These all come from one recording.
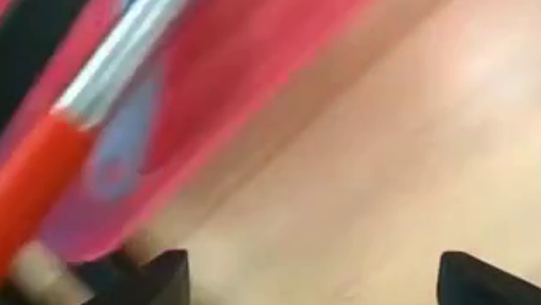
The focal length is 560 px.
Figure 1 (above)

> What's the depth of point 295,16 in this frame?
Around 0.223 m.
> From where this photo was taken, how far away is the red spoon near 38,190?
Roughly 0.170 m.
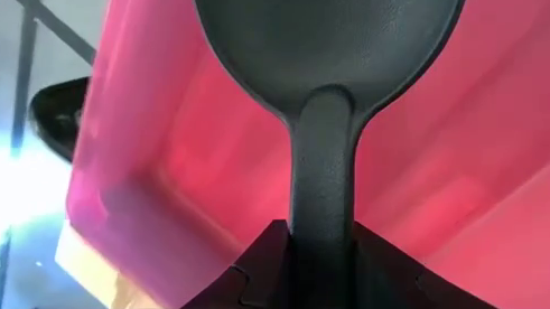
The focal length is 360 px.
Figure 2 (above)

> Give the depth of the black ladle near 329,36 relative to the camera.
About 0.095 m.
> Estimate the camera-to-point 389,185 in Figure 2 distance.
Somewhere near 0.187 m.
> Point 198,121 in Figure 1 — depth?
It's 0.236 m away.
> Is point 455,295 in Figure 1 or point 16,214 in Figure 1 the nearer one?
The nearer one is point 455,295 in Figure 1.
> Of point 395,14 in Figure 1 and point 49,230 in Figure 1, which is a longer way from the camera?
Point 395,14 in Figure 1 is the more distant one.
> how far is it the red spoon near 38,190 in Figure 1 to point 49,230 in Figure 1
They're about 0.024 m apart.
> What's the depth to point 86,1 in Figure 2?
Somewhere near 1.324 m.
